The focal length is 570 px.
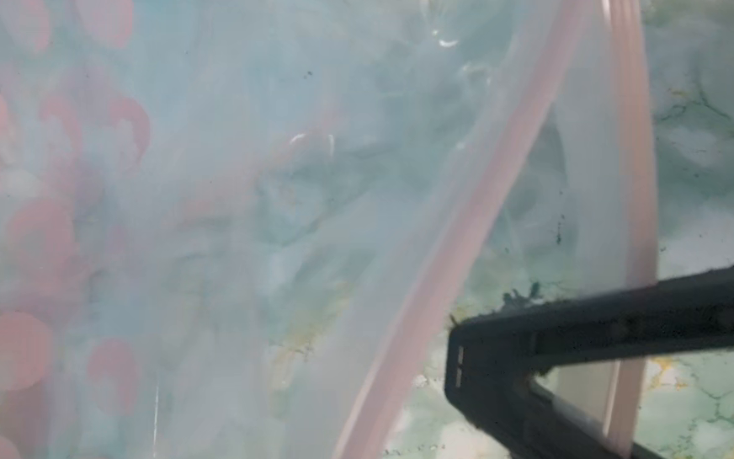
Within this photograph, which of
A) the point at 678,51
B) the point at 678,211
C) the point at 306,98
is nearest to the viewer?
the point at 306,98

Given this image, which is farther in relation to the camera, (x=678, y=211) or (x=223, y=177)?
(x=678, y=211)

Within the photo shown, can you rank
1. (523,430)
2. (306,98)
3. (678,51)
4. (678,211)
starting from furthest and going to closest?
(678,51)
(678,211)
(306,98)
(523,430)

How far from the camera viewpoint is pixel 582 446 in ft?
0.350

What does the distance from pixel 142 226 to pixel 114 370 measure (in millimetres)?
55

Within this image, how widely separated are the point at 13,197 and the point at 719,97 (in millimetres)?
324

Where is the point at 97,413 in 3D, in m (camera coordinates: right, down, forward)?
(-0.103, 0.066, 0.201)

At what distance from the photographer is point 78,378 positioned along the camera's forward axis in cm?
20.3

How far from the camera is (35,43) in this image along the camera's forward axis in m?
0.227

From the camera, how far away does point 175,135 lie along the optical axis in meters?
0.233

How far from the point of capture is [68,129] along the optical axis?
0.222 m

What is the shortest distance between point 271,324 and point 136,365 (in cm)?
5.5

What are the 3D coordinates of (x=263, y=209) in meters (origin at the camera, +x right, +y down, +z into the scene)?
(-0.045, -0.008, 0.235)

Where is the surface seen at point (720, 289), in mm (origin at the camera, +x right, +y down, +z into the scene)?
(50, 8, 94)

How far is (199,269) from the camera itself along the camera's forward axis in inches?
8.78

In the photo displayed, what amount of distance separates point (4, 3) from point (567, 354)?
259 mm

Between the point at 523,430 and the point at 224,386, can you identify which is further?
the point at 224,386

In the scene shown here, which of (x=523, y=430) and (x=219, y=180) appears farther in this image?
(x=219, y=180)

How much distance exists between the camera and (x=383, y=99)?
0.851 ft

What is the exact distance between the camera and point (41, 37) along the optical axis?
22.9cm

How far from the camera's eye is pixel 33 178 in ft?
0.704

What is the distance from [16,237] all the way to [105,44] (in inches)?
3.50

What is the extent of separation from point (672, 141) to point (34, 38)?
0.961ft
